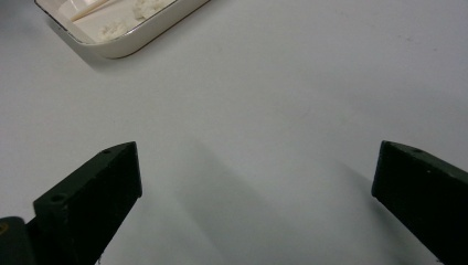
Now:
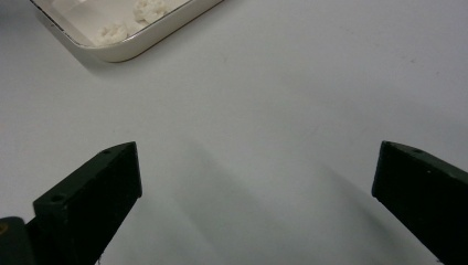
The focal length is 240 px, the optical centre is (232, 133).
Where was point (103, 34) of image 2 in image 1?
[104, 32]
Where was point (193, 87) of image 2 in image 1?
[190, 77]
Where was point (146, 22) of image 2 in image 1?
[144, 19]
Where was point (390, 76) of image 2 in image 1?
[386, 56]
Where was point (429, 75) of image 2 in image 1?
[427, 53]
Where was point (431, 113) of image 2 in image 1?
[428, 90]
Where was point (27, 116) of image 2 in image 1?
[34, 112]
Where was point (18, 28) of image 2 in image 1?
[27, 32]
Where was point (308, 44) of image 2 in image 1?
[303, 30]
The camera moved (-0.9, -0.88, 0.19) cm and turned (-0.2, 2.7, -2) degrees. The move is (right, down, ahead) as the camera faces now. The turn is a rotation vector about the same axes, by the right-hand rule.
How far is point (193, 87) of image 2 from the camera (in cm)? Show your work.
Same point in image 1: (190, 77)
Lens distortion: small
With the camera's turn undone = (190, 77) rotated by (0.2, -2.7, 2) degrees = (180, 74)
Parallax in x = 180 − 193 = -13 px
Pixels from centre = 180 − 232 = -52 px
Depth = (focal length × move right − pixels from centre × move ahead) / parallax = (240 × (-0.9) − (-52) × 0.19) / (-13) = (-216 − (-9.88)) / (-13) = -206.12 / (-13) = 15.9 cm
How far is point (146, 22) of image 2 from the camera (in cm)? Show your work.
Same point in image 1: (144, 19)
Lens distortion: small
With the camera's turn undone = (144, 19) rotated by (0.2, -2.7, 2) degrees = (135, 13)
Parallax in x = 135 − 146 = -11 px
Pixels from centre = 135 − 232 = -97 px
Depth = (focal length × move right − pixels from centre × move ahead) / parallax = (240 × (-0.9) − (-97) × 0.19) / (-11) = (-216 − (-18.43)) / (-11) = -197.57 / (-11) = 18.0 cm
